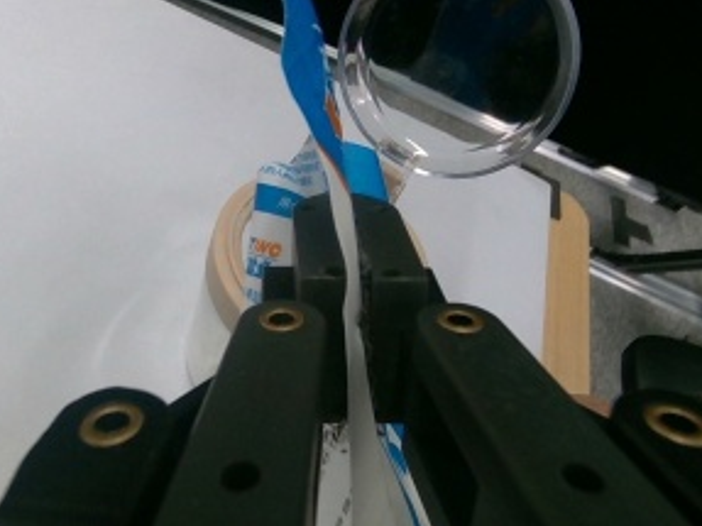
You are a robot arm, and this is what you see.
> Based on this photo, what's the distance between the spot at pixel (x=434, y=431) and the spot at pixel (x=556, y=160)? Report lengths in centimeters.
169.3 cm.
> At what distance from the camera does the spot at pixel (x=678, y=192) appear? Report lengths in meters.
1.409 m.
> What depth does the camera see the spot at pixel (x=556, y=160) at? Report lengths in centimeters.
162.6 cm.
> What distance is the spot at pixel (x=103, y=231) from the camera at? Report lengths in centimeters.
26.6 cm.
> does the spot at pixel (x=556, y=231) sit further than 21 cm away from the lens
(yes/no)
Yes.
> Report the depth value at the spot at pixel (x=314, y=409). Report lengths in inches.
2.4 in.
